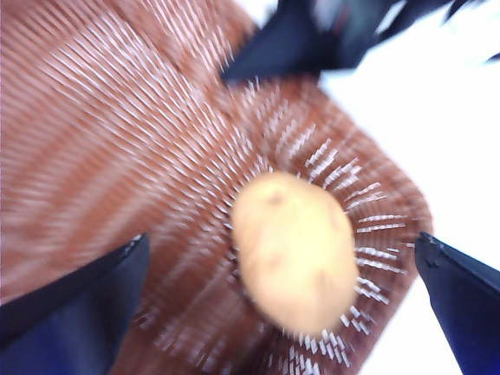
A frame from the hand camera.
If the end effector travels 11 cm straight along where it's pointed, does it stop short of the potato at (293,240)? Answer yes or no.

No.

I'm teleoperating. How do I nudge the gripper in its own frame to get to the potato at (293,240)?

Right by 0.5 cm, down by 3.0 cm and forward by 5.5 cm.

